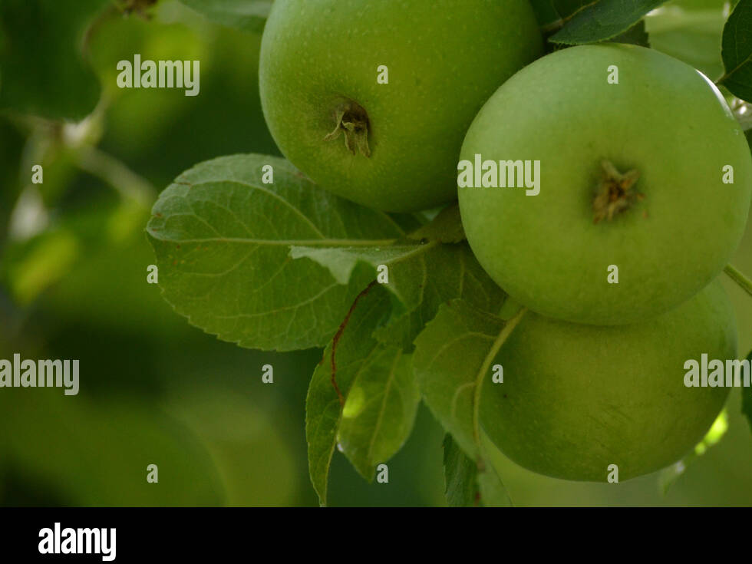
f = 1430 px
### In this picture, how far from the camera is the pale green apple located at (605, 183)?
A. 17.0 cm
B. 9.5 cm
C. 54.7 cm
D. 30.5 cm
D. 30.5 cm

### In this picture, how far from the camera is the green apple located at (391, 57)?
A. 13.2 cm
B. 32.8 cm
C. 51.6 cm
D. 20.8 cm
B. 32.8 cm

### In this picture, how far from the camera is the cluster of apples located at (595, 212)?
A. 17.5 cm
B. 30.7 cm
B. 30.7 cm

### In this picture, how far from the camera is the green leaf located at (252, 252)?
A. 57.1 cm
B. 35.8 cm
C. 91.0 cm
B. 35.8 cm

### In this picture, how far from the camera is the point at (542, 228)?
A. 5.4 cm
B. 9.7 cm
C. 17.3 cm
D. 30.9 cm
D. 30.9 cm

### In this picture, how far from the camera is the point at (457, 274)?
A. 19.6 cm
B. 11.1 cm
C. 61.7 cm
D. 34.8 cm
D. 34.8 cm

